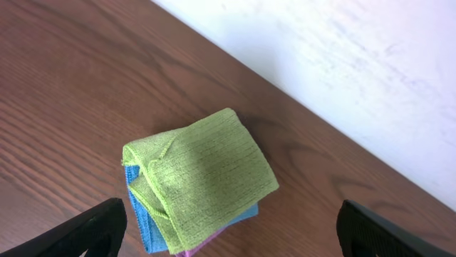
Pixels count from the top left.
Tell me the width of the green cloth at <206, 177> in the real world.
~5.8 inches.

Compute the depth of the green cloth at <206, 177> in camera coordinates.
~10.2 inches.

